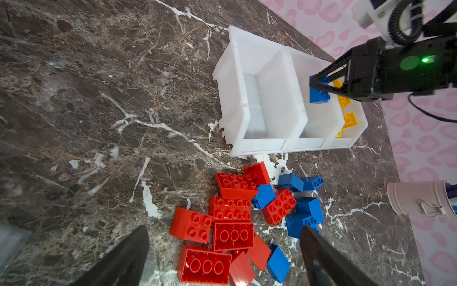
Distance from the jaw tips to the blue brick at 289,181 along the approach axis, in centimetres? No need to be exact. Don't use digits.
seventeen centimetres
Distance from the jaw tips to the yellow brick at 350,117 along the approach axis, in centimetres? No need to be exact. Don't use digits.
thirty-one centimetres
Distance from the jaw tips to the blue lego at 278,265 along the approach axis, in centimetres? No need to be exact. Don't use digits.
eight centimetres
